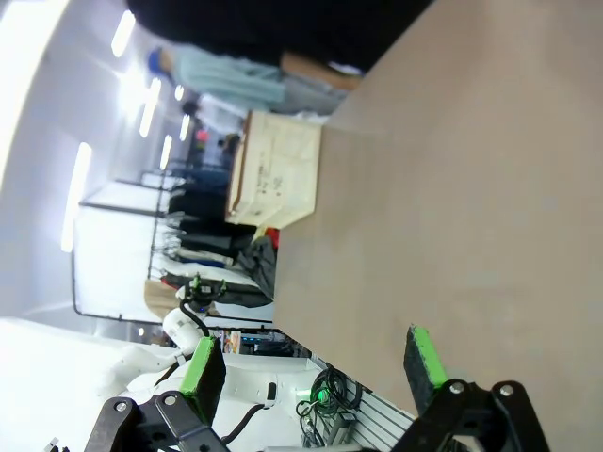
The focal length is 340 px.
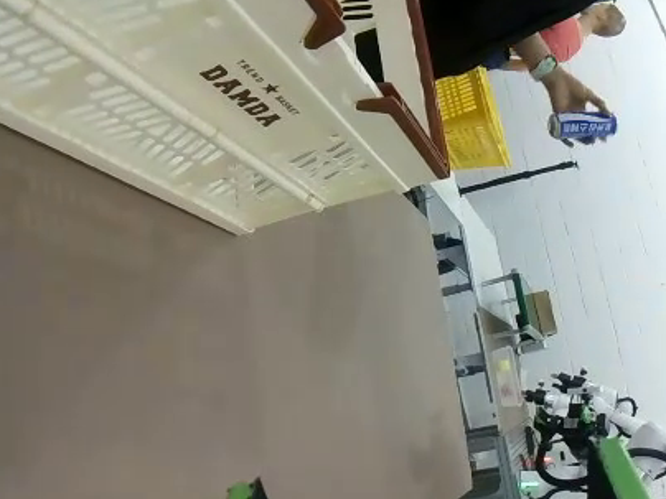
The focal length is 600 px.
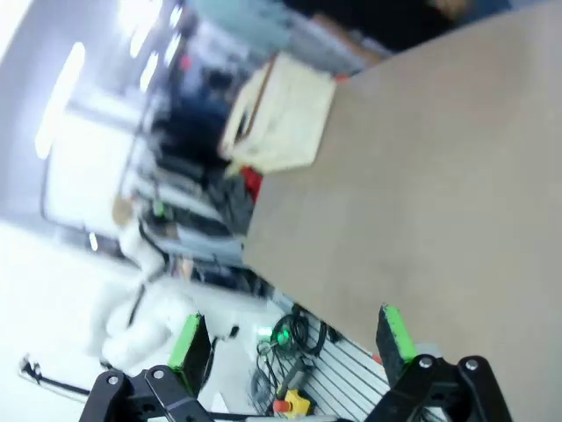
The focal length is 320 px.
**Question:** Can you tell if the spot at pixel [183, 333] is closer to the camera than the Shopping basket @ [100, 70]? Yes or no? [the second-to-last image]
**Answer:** no

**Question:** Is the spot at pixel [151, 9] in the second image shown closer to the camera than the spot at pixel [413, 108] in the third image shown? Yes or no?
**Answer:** yes

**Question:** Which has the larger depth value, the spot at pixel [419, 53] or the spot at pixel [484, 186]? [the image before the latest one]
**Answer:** spot at pixel [484, 186]

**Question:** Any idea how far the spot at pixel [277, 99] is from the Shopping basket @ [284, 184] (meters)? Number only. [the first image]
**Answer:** 1.15

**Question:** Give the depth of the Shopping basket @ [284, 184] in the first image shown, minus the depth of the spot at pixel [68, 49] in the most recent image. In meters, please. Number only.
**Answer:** -1.16

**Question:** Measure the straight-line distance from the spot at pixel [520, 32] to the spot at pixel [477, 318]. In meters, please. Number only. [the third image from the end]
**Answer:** 0.32

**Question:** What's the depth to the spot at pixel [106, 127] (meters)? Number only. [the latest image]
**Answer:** 2.06

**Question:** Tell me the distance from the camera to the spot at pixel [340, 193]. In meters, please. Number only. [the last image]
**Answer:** 0.71

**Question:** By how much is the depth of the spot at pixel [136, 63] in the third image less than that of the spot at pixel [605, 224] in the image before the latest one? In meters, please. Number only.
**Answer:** 1.26

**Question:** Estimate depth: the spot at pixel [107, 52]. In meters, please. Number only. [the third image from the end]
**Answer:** 2.83

